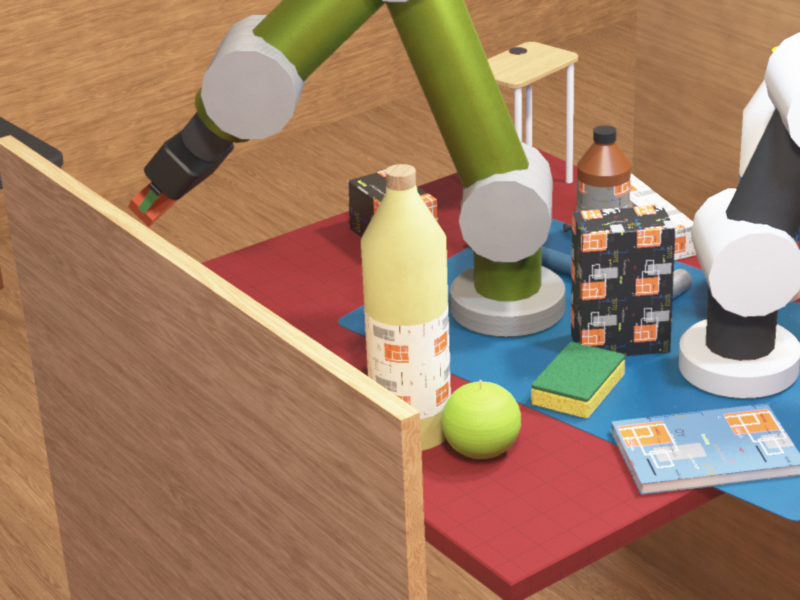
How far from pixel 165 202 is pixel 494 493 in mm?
576

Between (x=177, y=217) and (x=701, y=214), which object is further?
(x=177, y=217)

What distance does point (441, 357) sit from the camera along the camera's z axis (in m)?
1.802

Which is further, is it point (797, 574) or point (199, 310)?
point (797, 574)

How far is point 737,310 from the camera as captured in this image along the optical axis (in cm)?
185.5

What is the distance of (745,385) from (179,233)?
2542mm

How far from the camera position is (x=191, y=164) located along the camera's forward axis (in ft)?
6.471

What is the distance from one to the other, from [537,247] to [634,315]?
0.450ft

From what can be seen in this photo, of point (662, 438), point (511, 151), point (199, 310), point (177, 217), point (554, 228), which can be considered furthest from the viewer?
point (177, 217)

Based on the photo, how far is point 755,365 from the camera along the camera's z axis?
1.896m

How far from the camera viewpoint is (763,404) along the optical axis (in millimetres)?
1864

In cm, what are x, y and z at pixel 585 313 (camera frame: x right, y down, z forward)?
(21.3, 1.5, 195.9)

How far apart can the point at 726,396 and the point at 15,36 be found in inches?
103.68

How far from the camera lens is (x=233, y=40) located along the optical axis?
74.69 inches

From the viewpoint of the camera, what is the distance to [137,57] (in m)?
4.326

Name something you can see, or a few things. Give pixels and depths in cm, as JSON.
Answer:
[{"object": "sponge", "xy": [578, 379], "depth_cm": 189.9}, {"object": "book", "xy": [706, 448], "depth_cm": 179.4}]

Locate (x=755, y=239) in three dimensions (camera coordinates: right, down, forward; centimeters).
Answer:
(37.7, -6.4, 181.4)

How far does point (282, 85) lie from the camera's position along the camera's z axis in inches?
73.65
